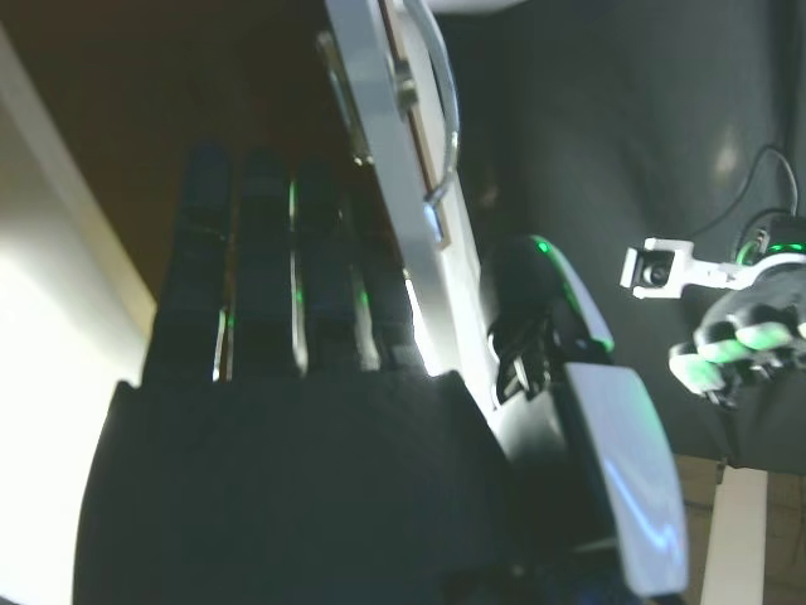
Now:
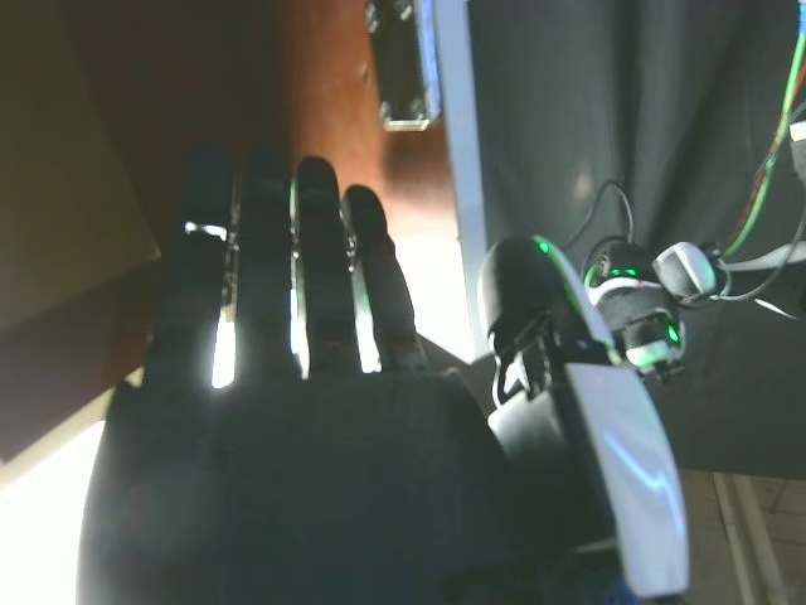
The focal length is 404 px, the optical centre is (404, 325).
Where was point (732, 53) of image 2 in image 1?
out of view
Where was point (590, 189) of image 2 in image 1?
[738, 161]
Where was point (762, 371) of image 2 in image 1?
out of view
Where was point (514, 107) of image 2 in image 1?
[646, 77]
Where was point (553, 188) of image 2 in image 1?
[692, 162]
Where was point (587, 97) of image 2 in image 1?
[735, 56]
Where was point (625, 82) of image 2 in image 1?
[784, 33]
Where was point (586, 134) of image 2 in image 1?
[733, 98]
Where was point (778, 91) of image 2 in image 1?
out of view
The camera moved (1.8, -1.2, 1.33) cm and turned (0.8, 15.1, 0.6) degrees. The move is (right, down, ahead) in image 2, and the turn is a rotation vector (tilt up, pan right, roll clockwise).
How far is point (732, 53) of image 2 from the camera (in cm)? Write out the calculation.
Same point in image 1: out of view, so can't triangulate
Depth by eye ≈ 57.8 cm
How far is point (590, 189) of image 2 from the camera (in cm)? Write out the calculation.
Same point in image 1: (738, 161)
Lens distortion: too large to triangulate
Depth by eye ≈ 74.3 cm
